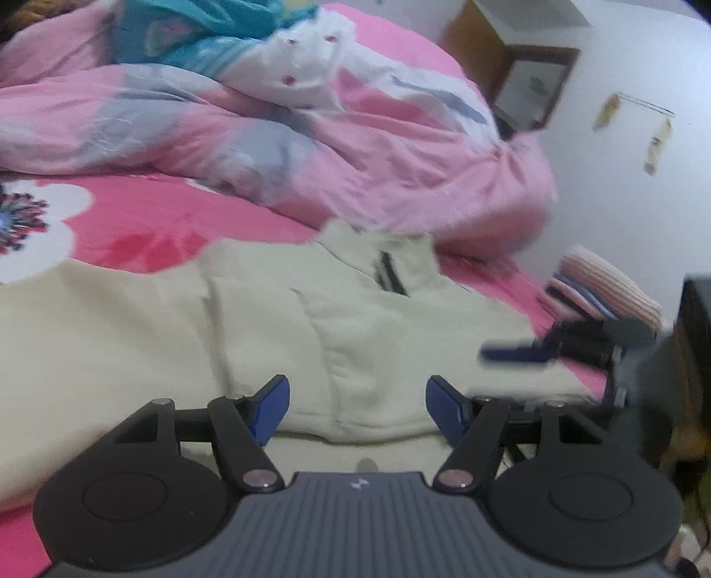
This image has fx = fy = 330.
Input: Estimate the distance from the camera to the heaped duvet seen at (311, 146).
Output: About 49.9 cm from the camera.
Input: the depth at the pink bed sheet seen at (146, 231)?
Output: About 28.0 cm from the camera.
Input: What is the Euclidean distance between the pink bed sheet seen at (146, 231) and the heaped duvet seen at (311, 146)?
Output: That's roughly 31.8 cm.
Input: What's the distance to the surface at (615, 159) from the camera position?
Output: The camera is 129.4 cm from the surface at (615, 159).
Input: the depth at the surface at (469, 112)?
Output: Somewhere near 61.2 cm.
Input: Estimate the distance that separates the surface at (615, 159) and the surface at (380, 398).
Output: approx 198.1 cm
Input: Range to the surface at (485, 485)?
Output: Roughly 6.0 cm.
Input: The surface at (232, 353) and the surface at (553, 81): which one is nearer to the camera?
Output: Closer: the surface at (232, 353)
